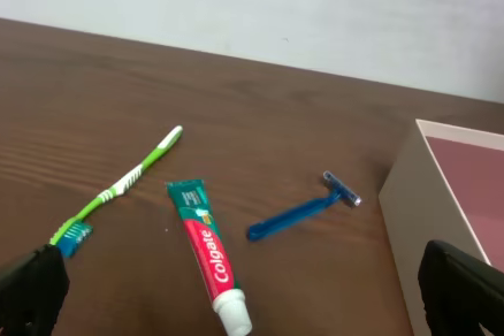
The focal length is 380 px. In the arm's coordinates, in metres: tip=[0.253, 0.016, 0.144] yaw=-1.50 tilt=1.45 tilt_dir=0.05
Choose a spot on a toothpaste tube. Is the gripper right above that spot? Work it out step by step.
Toothpaste tube: pixel (186, 191)
Spot straight below the gripper: below the picture
Error right in the picture ~ -0.018 m
Error up in the picture ~ 0.181 m
Picture right, in the arm's axes = (cos(yaw), sin(yaw)) = (cos(-1.50), sin(-1.50)) = (0.071, -0.997)
Picture up, in the arm's axes = (-sin(yaw), cos(yaw)) = (0.997, 0.071)
Move = error right * picture right + error up * picture up = -0.018 * (0.071, -0.997) + 0.181 * (0.997, 0.071) = (0.179, 0.031) m
New position = tip + move = (0.253, 0.016) + (0.179, 0.031) = (0.432, 0.047) m
Distance to move = sqrt(0.179**2 + 0.031**2) = 0.182 m
Lined up (within 0.02 m)? 0.182 >= 0.02, so no
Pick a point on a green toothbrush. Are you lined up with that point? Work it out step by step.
Green toothbrush: pixel (74, 231)
Spot straight below the gripper: below the picture
Error right in the picture ~ -0.096 m
Error up in the picture ~ 0.128 m
Picture right, in the arm's axes = (cos(yaw), sin(yaw)) = (cos(-1.50), sin(-1.50)) = (0.071, -0.997)
Picture up, in the arm's axes = (-sin(yaw), cos(yaw)) = (0.997, 0.071)
Move = error right * picture right + error up * picture up = -0.096 * (0.071, -0.997) + 0.128 * (0.997, 0.071) = (0.121, 0.105) m
New position = tip + move = (0.253, 0.016) + (0.121, 0.105) = (0.374, 0.121) m
Distance to move = sqrt(0.121**2 + 0.105**2) = 0.160 m
Lined up (within 0.02 m)? 0.160 >= 0.02, so no
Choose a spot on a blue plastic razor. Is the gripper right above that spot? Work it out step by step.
Blue plastic razor: pixel (279, 222)
Spot straight below the gripper: below the picture
Error right in the picture ~ 0.062 m
Error up in the picture ~ 0.160 m
Picture right, in the arm's axes = (cos(yaw), sin(yaw)) = (cos(-1.50), sin(-1.50)) = (0.071, -0.997)
Picture up, in the arm's axes = (-sin(yaw), cos(yaw)) = (0.997, 0.071)
Move = error right * picture right + error up * picture up = 0.062 * (0.071, -0.997) + 0.160 * (0.997, 0.071) = (0.164, -0.050) m
New position = tip + move = (0.253, 0.016) + (0.164, -0.050) = (0.417, -0.034) m
Distance to move = sqrt(0.164**2 + (-0.050)**2) = 0.171 m
Lined up (within 0.02 m)? 0.171 >= 0.02, so no
